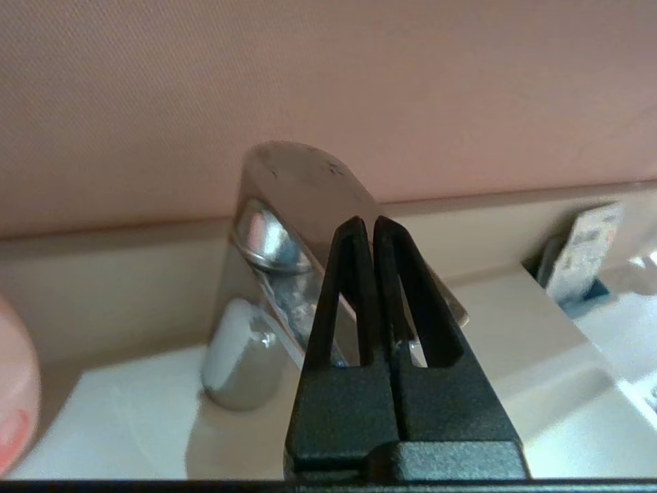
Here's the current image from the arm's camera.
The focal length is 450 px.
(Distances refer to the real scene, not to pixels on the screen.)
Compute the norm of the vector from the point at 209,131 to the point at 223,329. 0.100 m
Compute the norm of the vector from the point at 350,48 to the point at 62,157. 0.136 m
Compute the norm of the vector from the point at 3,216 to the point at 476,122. 0.261 m
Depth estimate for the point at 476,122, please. 0.283 m
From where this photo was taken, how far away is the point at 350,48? 0.209 m
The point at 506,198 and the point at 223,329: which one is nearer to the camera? the point at 223,329
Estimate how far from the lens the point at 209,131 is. 0.210 m
